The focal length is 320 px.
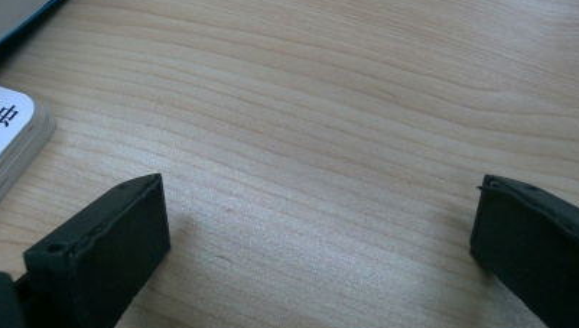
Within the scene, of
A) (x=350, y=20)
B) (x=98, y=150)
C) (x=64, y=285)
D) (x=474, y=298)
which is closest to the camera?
(x=64, y=285)

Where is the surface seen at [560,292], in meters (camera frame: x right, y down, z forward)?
(0.053, 0.025, 0.061)

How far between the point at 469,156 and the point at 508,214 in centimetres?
4.2

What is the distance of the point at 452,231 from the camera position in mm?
97

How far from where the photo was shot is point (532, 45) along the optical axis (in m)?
0.13

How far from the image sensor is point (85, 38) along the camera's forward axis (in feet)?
0.45

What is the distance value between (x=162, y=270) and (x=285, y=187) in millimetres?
45

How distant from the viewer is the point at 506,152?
0.357 feet

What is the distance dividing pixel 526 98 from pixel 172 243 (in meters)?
0.14

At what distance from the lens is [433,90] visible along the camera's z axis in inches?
4.78

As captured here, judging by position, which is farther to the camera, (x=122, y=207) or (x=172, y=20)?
(x=172, y=20)

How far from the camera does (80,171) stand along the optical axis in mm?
108

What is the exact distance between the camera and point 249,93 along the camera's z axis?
122 mm

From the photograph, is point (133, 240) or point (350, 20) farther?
point (350, 20)

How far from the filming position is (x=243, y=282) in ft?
0.30

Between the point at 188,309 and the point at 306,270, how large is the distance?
0.04 metres

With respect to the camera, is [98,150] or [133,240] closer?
[133,240]

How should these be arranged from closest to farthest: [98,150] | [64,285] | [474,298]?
[64,285]
[474,298]
[98,150]

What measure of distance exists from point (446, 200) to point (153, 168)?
0.10 m

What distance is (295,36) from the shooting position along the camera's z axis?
135mm

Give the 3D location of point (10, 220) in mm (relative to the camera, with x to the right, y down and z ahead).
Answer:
(-89, 18, 100)

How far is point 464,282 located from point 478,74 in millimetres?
83

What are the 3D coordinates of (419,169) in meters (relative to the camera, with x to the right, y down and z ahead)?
(0.044, 0.002, 0.106)
